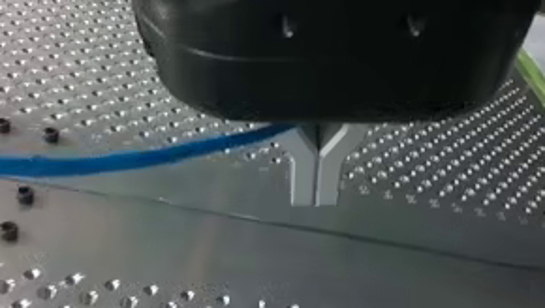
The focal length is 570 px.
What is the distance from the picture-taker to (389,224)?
16.14 inches

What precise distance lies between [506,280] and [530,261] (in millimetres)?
39

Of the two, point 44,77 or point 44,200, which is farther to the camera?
point 44,77

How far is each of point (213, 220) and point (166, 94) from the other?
0.14m

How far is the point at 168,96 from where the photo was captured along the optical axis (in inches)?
18.07

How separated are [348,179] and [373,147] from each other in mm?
61

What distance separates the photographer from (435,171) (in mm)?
486

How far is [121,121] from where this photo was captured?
41.5cm

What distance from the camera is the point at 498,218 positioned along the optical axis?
457 mm

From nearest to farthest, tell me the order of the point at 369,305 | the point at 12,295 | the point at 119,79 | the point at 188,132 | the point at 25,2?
the point at 12,295, the point at 369,305, the point at 188,132, the point at 119,79, the point at 25,2

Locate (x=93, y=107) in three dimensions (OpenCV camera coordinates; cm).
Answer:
(-13.2, -3.4, 42.1)

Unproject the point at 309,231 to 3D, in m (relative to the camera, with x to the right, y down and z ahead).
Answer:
(0.024, 0.052, 0.377)

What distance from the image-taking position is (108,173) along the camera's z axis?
0.37 m

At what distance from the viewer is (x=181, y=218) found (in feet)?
1.16

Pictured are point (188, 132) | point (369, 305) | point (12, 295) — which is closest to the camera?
point (12, 295)

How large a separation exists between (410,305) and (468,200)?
0.15 meters

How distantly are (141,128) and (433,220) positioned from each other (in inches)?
8.92

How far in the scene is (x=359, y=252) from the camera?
37.6 centimetres

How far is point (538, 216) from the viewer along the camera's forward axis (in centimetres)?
47.6

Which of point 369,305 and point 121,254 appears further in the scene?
point 369,305

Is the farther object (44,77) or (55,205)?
(44,77)

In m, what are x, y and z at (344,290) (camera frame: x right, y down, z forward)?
(0.044, 0.083, 0.345)

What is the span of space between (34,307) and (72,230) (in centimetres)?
5.5
